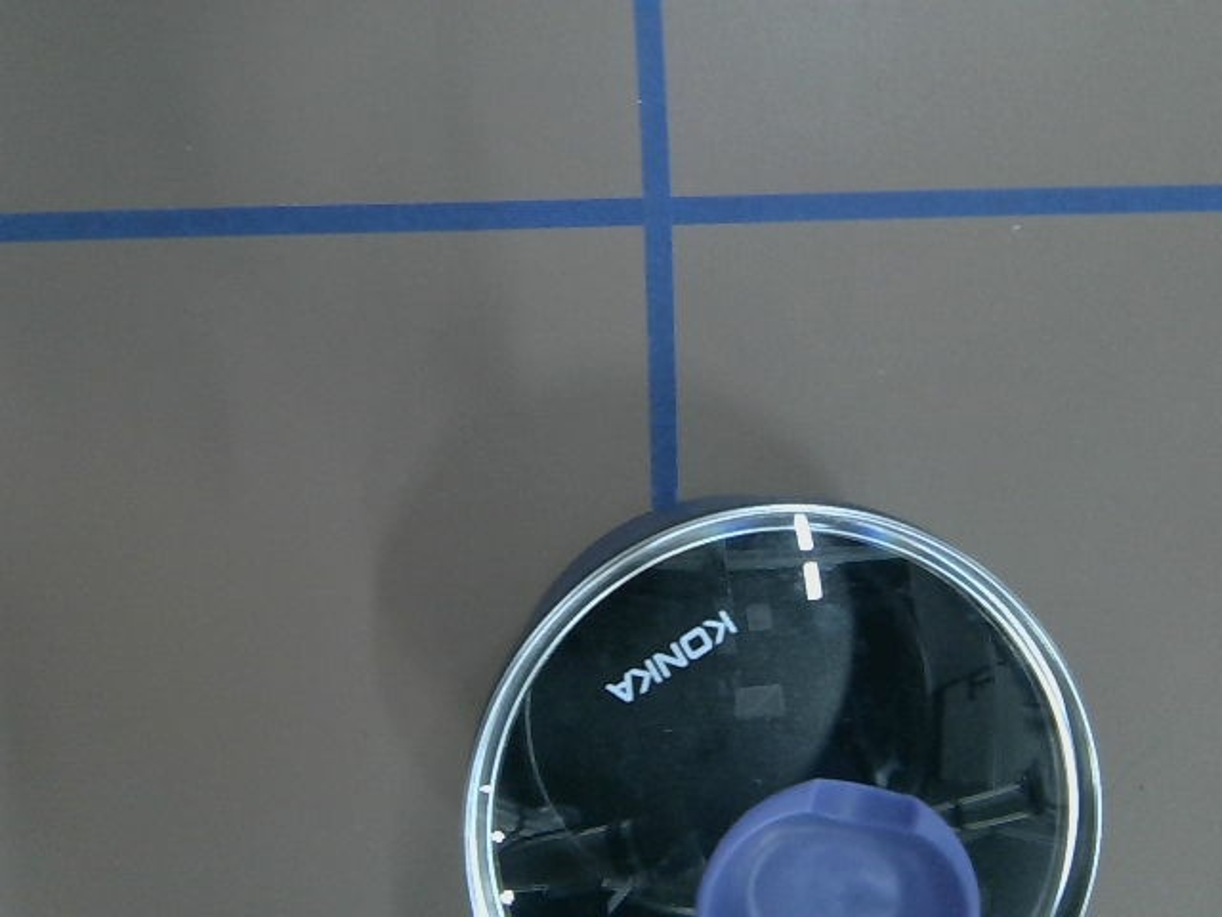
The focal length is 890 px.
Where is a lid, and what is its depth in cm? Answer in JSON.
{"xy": [884, 663], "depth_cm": 32.7}
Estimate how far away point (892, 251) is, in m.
0.330
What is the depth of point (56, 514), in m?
0.318
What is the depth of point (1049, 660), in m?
0.244
